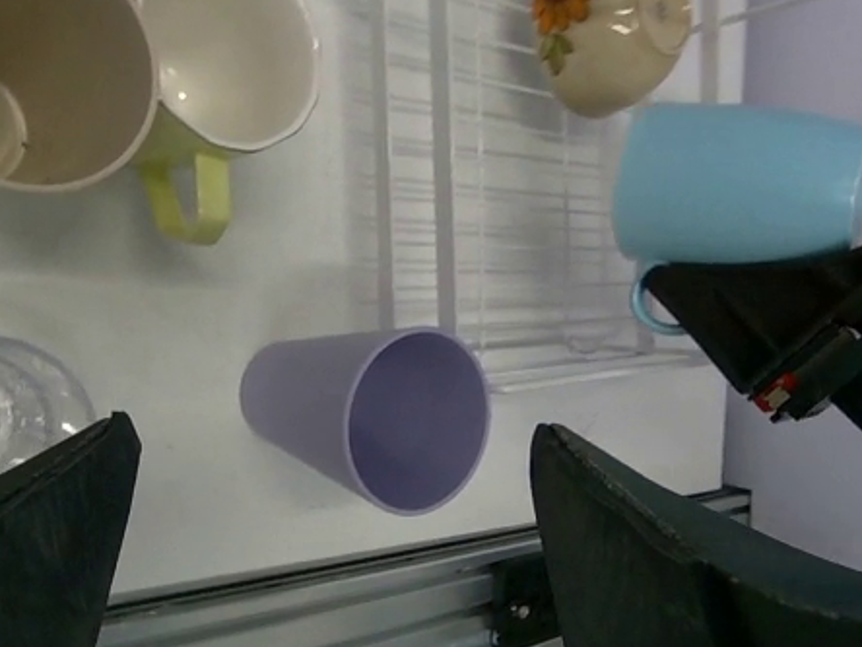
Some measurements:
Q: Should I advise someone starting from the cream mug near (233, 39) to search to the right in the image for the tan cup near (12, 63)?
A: No
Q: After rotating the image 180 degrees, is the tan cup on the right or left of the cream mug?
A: Right
